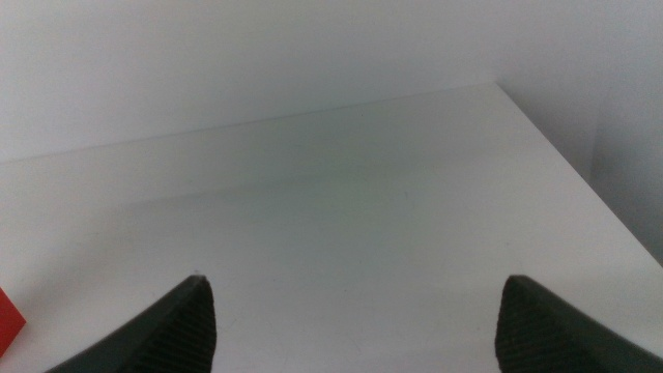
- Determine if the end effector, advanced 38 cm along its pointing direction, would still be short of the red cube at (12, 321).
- No.
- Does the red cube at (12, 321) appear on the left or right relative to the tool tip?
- Left.
